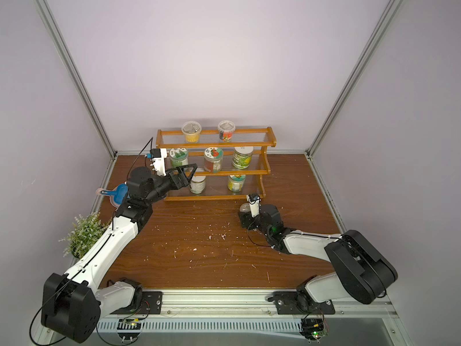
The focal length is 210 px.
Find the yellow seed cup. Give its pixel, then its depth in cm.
(191, 129), 83.7 cm
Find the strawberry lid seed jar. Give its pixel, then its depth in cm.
(213, 155), 88.8 cm
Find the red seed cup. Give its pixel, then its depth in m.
(226, 128), 0.841 m
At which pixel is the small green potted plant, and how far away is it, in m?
(84, 227), 0.757 m
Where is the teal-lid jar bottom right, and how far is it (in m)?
(235, 183), 0.994 m
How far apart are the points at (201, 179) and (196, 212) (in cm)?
16.1
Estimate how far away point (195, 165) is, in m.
0.692
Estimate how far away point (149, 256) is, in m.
0.861
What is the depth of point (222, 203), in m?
1.025
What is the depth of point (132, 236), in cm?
54.6
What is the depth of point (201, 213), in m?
0.989
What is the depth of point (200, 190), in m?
1.015
